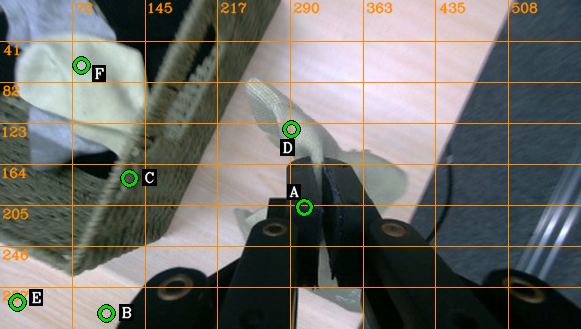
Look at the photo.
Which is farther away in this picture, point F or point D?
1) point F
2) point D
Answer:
1
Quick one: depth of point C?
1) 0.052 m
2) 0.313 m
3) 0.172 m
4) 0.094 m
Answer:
3
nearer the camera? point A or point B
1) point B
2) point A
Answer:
2
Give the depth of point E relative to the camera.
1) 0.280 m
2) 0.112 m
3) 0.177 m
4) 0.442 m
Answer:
1
